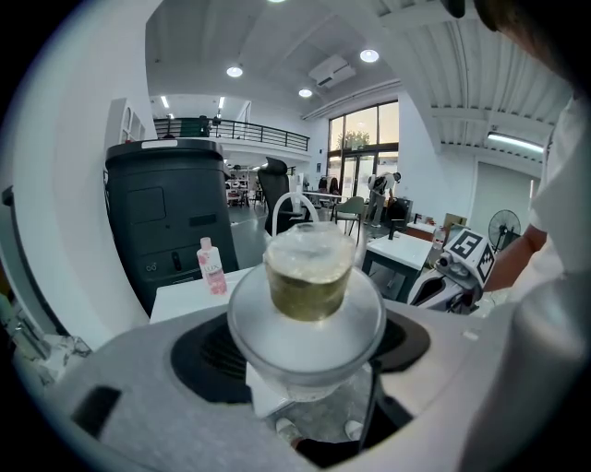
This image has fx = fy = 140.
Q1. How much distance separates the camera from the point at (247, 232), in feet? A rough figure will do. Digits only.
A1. 9

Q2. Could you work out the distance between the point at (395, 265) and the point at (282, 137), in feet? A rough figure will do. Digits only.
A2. 22

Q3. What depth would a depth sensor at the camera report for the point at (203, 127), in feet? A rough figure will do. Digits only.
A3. 12

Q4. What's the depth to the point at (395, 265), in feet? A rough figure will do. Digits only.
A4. 3

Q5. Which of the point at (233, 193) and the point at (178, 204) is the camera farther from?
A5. point at (233, 193)

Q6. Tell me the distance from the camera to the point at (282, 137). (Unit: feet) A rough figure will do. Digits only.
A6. 18

